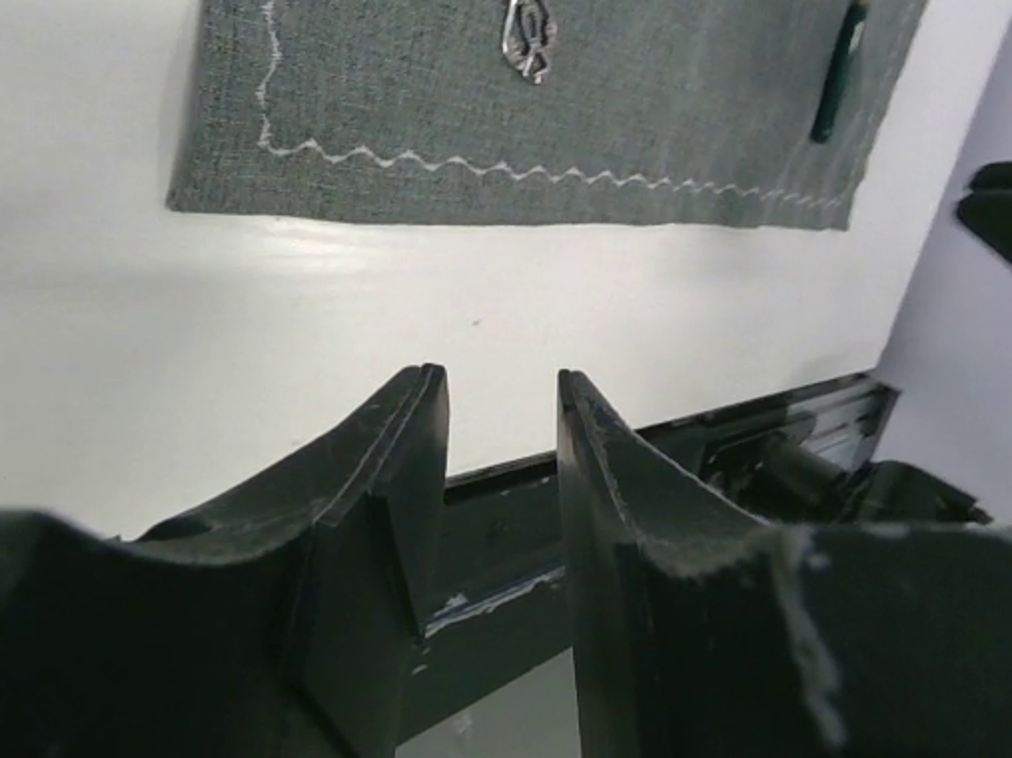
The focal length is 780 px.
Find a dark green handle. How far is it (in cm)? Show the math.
Location: (855, 24)
Endpoints: (820, 141), (860, 0)
Span in pixels = √((860 − 820)² + (141 − 0)²) = 147 px
Physical span ≈ 8.2 cm
Distance = focal length × physical span / span in pixels = 780 × 8.2 / 147 = 43.5 cm
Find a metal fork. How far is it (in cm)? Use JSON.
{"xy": [529, 30], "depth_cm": 26.9}
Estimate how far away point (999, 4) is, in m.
0.658
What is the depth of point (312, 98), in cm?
21.8
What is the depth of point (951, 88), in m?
0.642
